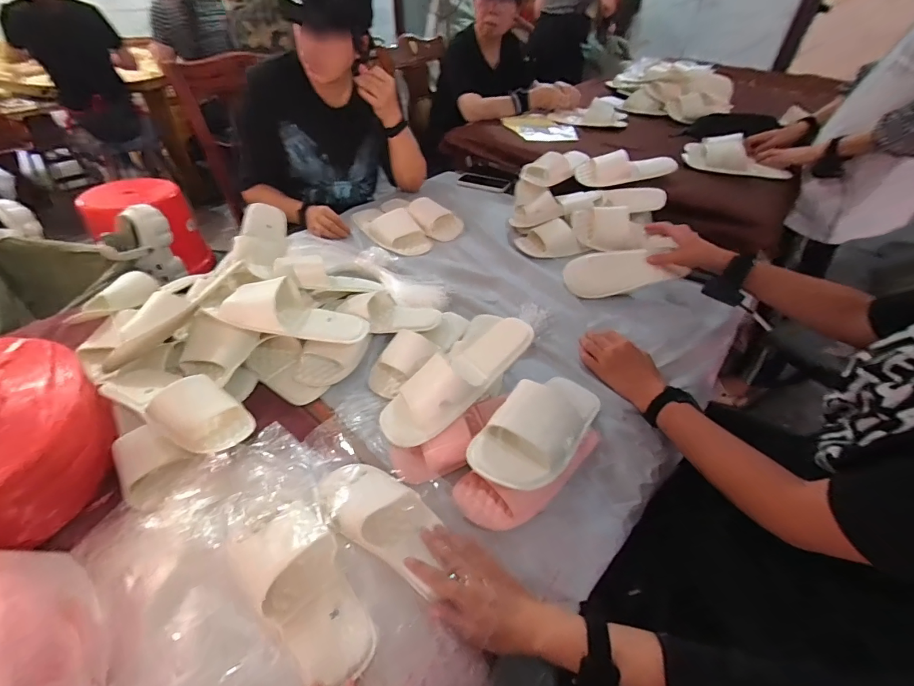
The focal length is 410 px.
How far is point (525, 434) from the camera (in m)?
0.526
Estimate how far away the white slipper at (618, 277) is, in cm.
89.9
